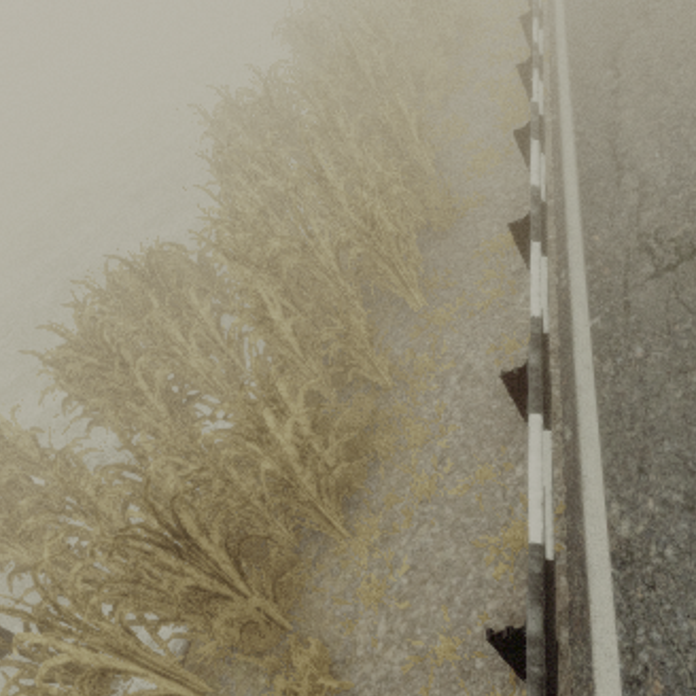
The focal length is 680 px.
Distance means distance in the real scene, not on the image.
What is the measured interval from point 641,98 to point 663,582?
6.63 metres

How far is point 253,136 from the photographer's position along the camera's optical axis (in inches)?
499

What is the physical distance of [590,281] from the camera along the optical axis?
6584 millimetres

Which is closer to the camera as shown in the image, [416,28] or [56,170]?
[416,28]

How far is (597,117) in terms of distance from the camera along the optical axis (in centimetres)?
869

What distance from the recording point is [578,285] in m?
6.65

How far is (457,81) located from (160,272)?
664 cm

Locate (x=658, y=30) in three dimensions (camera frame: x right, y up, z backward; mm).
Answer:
(4736, 4835, -9451)

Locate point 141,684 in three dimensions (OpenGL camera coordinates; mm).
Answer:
(-1839, -3070, -6849)

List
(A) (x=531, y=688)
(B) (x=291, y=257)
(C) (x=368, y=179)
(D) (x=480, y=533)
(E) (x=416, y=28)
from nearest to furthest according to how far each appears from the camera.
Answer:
(A) (x=531, y=688), (D) (x=480, y=533), (B) (x=291, y=257), (C) (x=368, y=179), (E) (x=416, y=28)

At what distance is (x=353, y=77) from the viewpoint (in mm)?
11877

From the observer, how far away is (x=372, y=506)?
20.7 ft

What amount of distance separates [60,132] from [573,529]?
1306 inches

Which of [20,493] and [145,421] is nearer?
[145,421]

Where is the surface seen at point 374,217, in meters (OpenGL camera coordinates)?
(0.32, 1.43, -7.25)

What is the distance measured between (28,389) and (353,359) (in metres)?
8.16

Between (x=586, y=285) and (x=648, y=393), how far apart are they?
1636 millimetres

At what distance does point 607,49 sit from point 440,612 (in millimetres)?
8831

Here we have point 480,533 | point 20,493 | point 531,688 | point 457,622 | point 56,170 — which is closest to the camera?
point 531,688

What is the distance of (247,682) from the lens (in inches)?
227

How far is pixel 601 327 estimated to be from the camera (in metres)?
6.07

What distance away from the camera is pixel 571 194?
7809mm

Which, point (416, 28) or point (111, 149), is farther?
point (111, 149)
